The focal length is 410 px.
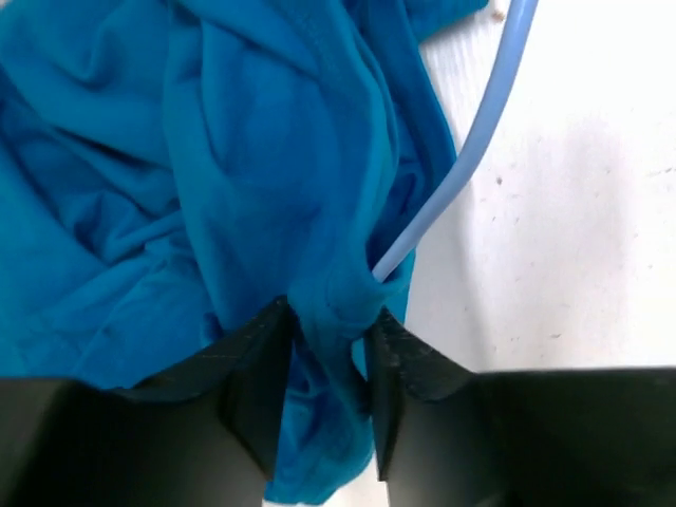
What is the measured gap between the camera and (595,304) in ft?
0.669

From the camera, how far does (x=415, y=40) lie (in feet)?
0.539

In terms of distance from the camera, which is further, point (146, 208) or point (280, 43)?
point (146, 208)

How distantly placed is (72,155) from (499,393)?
8.57 inches

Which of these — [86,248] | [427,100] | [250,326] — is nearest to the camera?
[250,326]

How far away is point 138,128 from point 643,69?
0.703 feet

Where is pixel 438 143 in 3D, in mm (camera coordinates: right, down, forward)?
(40, -47, 168)

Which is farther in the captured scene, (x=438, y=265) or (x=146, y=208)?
(x=438, y=265)

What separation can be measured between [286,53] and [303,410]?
0.127 metres

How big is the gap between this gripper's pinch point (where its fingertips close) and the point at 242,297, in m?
0.038

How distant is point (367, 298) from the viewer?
0.110 metres

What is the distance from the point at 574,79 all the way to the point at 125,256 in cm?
21.7

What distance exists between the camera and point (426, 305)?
219 mm

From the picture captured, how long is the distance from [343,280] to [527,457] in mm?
81

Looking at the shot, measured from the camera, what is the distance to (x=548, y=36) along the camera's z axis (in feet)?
0.583

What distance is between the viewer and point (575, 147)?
18.7 centimetres

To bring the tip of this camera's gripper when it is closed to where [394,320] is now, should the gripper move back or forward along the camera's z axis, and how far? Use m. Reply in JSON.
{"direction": "back", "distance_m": 0.033}

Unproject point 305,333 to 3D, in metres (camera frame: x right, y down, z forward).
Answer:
(-0.010, 0.022, 0.123)

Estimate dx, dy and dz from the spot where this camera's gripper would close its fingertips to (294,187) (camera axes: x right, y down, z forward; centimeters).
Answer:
(-1.2, -4.3, 0.7)

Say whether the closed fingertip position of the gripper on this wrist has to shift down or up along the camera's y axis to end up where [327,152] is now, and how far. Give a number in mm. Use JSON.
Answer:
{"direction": "up", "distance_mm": 56}

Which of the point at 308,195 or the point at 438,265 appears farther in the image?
the point at 438,265

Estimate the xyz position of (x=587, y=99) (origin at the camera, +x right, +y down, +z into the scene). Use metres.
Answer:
(0.109, -0.071, 0.181)

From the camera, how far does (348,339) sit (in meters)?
0.119

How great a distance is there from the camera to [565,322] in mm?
209

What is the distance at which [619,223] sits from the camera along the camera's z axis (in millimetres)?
192

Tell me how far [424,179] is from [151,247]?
0.124 meters

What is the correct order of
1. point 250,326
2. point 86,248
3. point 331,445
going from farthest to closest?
point 86,248, point 331,445, point 250,326
